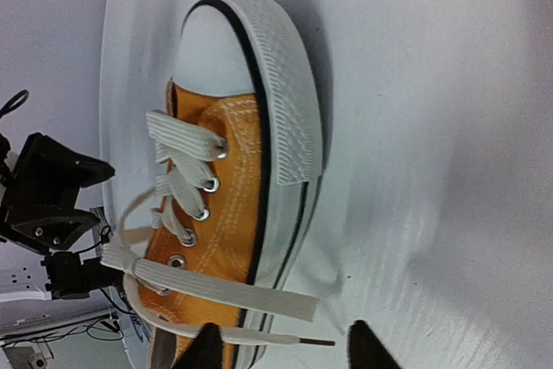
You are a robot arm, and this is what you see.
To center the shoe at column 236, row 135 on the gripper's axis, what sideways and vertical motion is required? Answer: left by 21mm, up by 48mm
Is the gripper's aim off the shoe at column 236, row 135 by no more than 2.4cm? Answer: no
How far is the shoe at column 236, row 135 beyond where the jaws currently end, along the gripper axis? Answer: 53mm
